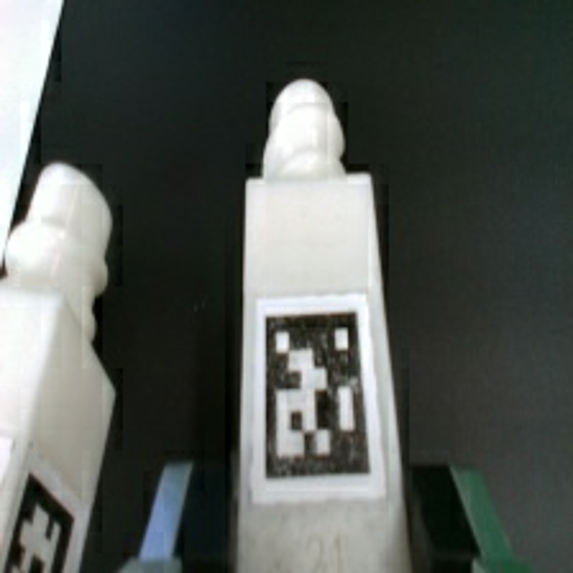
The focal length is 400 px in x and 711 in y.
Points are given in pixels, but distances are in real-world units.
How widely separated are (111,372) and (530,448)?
0.396 feet

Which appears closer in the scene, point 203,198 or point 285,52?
point 203,198

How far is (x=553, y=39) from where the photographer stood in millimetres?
163

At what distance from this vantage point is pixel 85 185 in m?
0.118

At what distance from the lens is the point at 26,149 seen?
0.498 feet

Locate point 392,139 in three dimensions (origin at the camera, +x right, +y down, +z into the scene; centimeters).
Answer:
(3.8, -3.0, 14.9)

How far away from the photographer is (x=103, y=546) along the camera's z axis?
106 mm

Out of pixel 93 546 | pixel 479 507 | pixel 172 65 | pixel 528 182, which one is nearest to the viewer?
pixel 479 507

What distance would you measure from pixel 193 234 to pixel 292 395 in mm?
71

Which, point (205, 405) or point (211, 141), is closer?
point (205, 405)

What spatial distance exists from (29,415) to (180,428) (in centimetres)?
3.8

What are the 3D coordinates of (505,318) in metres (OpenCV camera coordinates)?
(0.066, 0.006, 0.124)

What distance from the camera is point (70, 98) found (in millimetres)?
160

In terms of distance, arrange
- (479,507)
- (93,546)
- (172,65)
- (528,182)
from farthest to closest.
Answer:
(172,65) → (528,182) → (93,546) → (479,507)

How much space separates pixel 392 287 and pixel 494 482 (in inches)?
1.64

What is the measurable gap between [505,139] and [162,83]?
0.429ft

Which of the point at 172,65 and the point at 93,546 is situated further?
the point at 172,65

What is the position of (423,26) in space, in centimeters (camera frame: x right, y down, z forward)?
(5.5, -5.9, 16.8)

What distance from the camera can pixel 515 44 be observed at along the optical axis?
16.3 cm

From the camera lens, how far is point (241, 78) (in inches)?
6.36

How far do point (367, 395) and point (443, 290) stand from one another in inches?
2.39

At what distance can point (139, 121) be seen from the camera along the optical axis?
0.510 ft

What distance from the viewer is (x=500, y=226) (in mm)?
135
